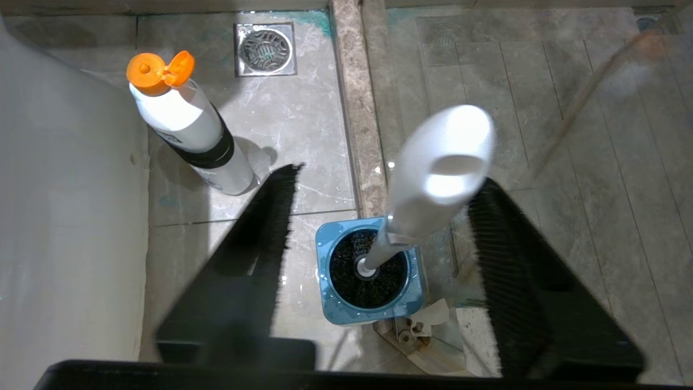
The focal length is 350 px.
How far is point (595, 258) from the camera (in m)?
0.545
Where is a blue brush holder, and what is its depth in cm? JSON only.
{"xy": [342, 313], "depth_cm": 33.3}
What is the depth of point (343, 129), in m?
0.562
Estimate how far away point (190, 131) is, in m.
0.323
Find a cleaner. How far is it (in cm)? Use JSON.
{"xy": [179, 112], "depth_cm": 30.6}
